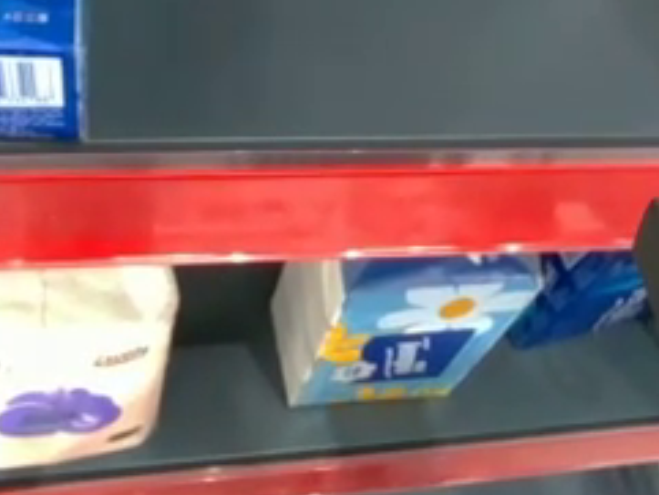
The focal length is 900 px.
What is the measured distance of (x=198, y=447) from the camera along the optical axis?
2.232 ft

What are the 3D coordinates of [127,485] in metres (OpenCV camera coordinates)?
(-0.155, 0.181, 0.662)

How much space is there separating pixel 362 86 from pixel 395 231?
0.185ft

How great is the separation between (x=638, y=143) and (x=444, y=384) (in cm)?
38.5

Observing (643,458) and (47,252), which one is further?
(643,458)

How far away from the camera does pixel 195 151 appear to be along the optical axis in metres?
0.31

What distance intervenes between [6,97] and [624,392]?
2.157 ft

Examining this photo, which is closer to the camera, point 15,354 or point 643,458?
point 15,354

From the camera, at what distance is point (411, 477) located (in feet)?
2.42

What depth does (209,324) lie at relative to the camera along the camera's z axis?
72.7 centimetres

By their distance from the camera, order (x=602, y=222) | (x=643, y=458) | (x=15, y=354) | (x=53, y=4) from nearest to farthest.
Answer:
(x=53, y=4), (x=602, y=222), (x=15, y=354), (x=643, y=458)

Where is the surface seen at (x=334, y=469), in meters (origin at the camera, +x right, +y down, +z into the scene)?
(0.002, 0.176, 0.707)

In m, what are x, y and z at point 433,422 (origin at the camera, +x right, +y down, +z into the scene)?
(0.081, 0.143, 0.736)

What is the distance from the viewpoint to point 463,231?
352 mm

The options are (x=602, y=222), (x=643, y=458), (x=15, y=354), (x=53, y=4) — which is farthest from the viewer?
(x=643, y=458)

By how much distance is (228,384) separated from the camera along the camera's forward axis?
0.71 metres

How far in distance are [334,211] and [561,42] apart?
0.417 feet

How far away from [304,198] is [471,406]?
46.8 centimetres

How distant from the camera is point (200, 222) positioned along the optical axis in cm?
31.8

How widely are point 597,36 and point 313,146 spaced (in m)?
0.14

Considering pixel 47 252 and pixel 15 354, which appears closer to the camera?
pixel 47 252

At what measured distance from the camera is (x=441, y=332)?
2.038 feet

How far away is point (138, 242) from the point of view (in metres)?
0.32
